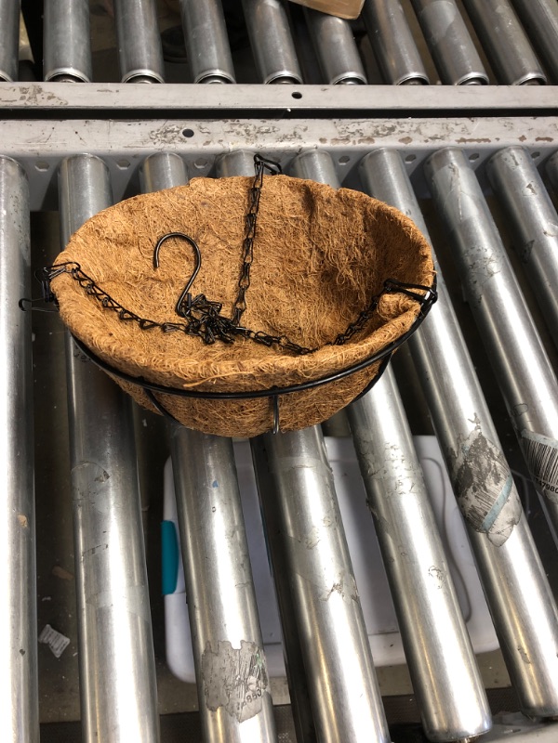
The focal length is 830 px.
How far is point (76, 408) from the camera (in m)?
0.666
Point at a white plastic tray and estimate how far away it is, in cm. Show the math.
Pixel: (359, 556)
Edge pixels: (166, 595), (468, 542)
Size in the image = sqrt((468 - 166)**2 + (595 - 542)**2) = 307 px
Actual size ~ 27.7 cm
Distance from the camera = focal length * actual size / size in the image = 830 * 27.7 / 307 = 74.9 cm
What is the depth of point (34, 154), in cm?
75.3
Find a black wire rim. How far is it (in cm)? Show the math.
Pixel: (271, 390)
Edge pixels: (103, 371), (418, 326)
Size in the image = sqrt((418 - 103)**2 + (371 - 326)**2) = 318 px
Actual size ~ 20.6 cm
Distance from the camera = focal length * actual size / size in the image = 830 * 20.6 / 318 = 53.8 cm
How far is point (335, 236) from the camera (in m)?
0.674
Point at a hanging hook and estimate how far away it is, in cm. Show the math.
Pixel: (193, 273)
Edge pixels: (176, 232), (185, 316)
Size in the image = sqrt((185 - 176)**2 + (316 - 232)**2) = 84 px
Actual size ~ 7.1 cm
Distance from the camera = focal length * actual size / size in the image = 830 * 7.1 / 84 = 70.2 cm
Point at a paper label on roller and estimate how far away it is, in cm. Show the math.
Pixel: (485, 488)
Edge pixels: (471, 432), (502, 543)
Size in the image = sqrt((502 - 471)**2 + (543 - 432)**2) = 115 px
Actual size ~ 9.4 cm
Distance from the camera = focal length * actual size / size in the image = 830 * 9.4 / 115 = 67.8 cm
